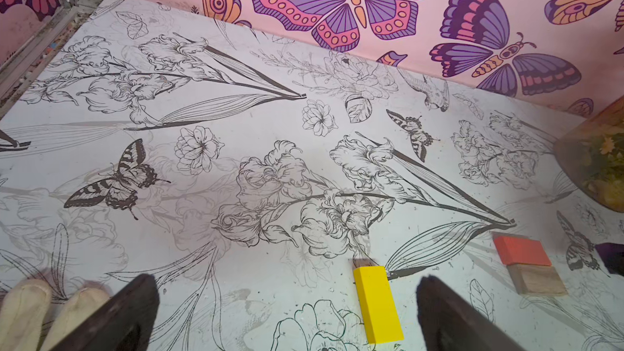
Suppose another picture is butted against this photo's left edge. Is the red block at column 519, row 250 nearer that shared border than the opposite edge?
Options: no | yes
no

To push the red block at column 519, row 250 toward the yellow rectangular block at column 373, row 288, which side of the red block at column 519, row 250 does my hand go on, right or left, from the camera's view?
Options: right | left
right

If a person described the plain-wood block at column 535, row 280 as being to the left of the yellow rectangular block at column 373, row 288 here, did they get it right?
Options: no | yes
no

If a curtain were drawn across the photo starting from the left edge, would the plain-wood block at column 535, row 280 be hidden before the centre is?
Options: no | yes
no

